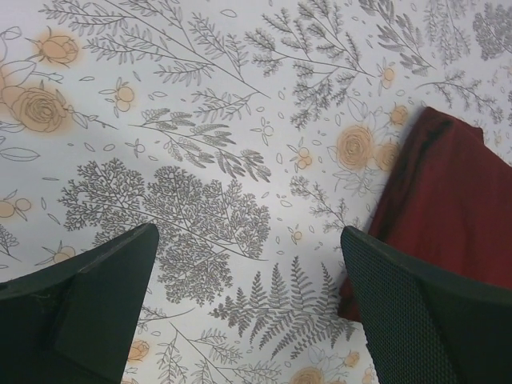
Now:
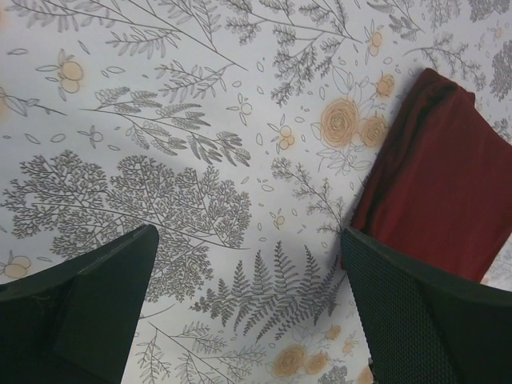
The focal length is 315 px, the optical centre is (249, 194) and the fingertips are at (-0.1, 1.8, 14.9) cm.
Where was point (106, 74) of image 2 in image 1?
[152, 98]
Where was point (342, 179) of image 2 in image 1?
[358, 200]
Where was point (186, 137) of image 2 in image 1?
[214, 152]
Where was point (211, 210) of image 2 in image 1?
[233, 220]
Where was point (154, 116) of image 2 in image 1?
[188, 133]
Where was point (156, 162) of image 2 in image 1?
[187, 172]
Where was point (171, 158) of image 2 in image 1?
[200, 170]
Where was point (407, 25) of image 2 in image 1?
[418, 62]
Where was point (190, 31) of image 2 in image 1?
[222, 65]
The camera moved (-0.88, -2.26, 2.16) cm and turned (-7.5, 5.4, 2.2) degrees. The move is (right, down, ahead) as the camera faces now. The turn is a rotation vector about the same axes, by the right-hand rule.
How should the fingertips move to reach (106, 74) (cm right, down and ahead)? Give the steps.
Match in image 1: (152, 98)
Lens distortion: small
With the camera's turn undone = (152, 98) rotated by (7.5, -5.4, -2.2) degrees = (108, 51)
Disparity in y = 51 - 74 = -23 px
Pixels from centre = 51 - 194 = -143 px
Depth = (focal length * move down - pixels from centre * move ahead) / disparity = (315 * (-2.26) - (-143) * 2.16) / (-23) = (-711.9 - (-308.88)) / (-23) = -403.02 / (-23) = 17.5 cm
Right of the camera = (x - centre x) * depth / focal length = (106 - 249) * 17.5 / 315 = -7.9 cm
Down from the camera = (y - centre y) * depth / focal length = (74 - 194) * 17.5 / 315 = -6.7 cm
From the fingertips = (right, down, depth) - fingertips = (-7.9, -6.7, 17.5) - (-0.1, 1.8, 14.9) = (-7.8, -8.5, 2.6) cm
Between the fingers? no
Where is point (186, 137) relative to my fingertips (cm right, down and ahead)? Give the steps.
Match in image 1: (214, 152)
Lens distortion: small
With the camera's turn undone = (214, 152) rotated by (7.5, -5.4, -2.2) degrees = (180, 110)
Disparity in y = 110 - 137 = -27 px
Pixels from centre = 110 - 194 = -84 px
Depth = (focal length * move down - pixels from centre * move ahead) / disparity = (315 * (-2.26) - (-84) * 2.16) / (-27) = (-711.9 - (-181.44)) / (-27) = -530.46 / (-27) = 19.6 cm
Right of the camera = (x - centre x) * depth / focal length = (186 - 249) * 19.6 / 315 = -3.9 cm
Down from the camera = (y - centre y) * depth / focal length = (137 - 194) * 19.6 / 315 = -3.5 cm
From the fingertips = (right, down, depth) - fingertips = (-3.9, -3.5, 19.6) - (-0.1, 1.8, 14.9) = (-3.8, -5.3, 4.7) cm
Between the fingers? no
